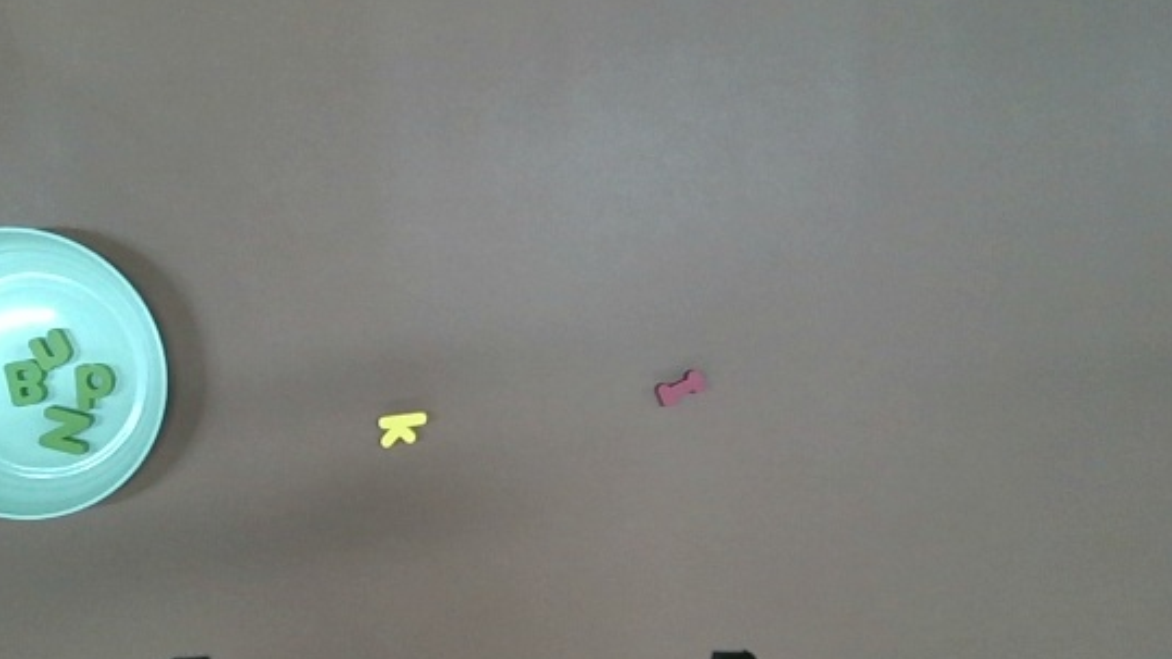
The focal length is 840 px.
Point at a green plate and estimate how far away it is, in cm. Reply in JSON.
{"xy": [16, 346], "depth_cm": 57.9}
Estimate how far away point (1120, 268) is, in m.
0.599
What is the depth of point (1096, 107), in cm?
58.3
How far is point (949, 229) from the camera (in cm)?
59.2
